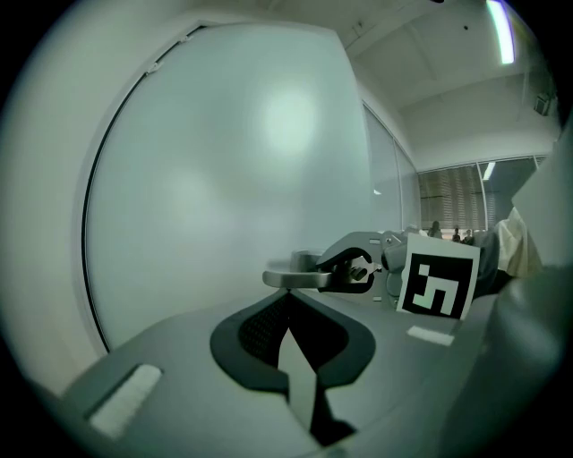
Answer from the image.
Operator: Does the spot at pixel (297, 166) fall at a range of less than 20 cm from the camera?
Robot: Nope
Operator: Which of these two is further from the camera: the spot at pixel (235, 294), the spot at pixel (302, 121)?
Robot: spot at pixel (302, 121)
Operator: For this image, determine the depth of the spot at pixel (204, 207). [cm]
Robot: 39.2
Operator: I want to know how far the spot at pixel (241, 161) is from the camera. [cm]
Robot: 44.5
